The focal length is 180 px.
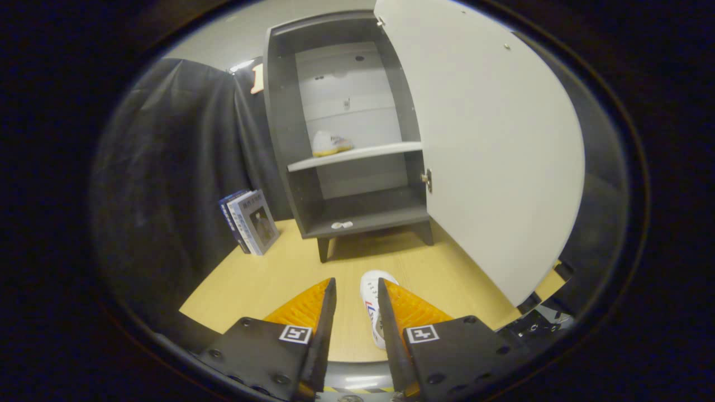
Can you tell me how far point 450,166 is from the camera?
0.314m

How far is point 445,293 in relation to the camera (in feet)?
1.149

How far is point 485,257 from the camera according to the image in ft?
0.807

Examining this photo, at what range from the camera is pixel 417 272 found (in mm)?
439

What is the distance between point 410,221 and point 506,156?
33.1 centimetres

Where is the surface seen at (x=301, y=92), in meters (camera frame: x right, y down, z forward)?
(-0.239, -0.526, 0.560)

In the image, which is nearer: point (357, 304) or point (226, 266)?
point (357, 304)

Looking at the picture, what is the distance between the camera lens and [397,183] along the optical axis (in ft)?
2.468

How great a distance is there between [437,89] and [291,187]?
0.413m

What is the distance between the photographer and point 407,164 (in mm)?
674

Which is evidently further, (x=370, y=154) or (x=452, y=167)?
(x=370, y=154)

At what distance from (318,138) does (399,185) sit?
424 mm

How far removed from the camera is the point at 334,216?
1.857 feet

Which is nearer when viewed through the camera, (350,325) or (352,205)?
(350,325)

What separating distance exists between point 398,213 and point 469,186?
10.50 inches

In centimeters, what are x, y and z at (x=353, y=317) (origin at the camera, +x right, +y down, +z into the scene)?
(-1.9, 27.6, 33.4)

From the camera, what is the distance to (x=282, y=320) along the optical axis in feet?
0.247
